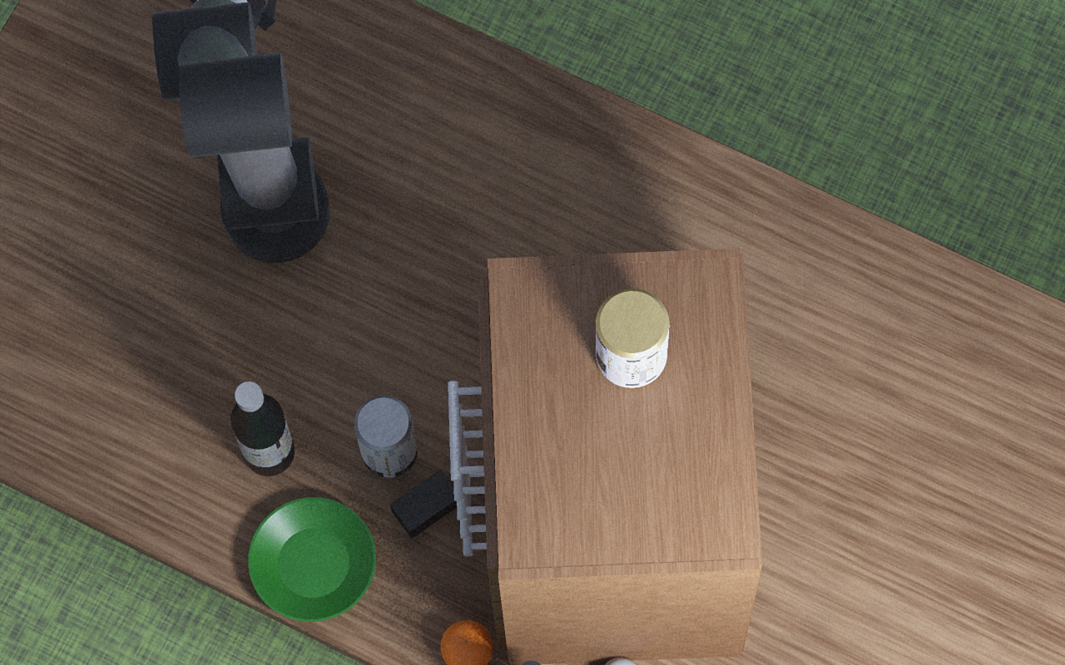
i need the depth for the bottle at pixel column 261, row 431
Tell me briefly. Answer: Roughly 11.5 feet.
At what distance from the camera does pixel column 321, row 511 appear? Tell me briefly. Answer: About 11.9 feet.
need distance the block at pixel column 424, row 504 to the bottle at pixel column 261, row 431
Answer in a sentence. Answer: The distance is about 0.7 feet.
Please determine how far apart pixel column 785, row 392 and the can at pixel column 386, row 436 are. Tell me briefly. Answer: Close to 1.6 feet.
How far does the camera sit from the block at pixel column 424, row 504? Tell me briefly. Answer: 11.9 feet from the camera.
Report the depth value at the can at pixel column 386, row 436. Tell me briefly. Answer: Close to 11.6 feet.
Depth to pixel column 557, row 349, please. Tell me briefly. Answer: Looks like 10.7 feet.
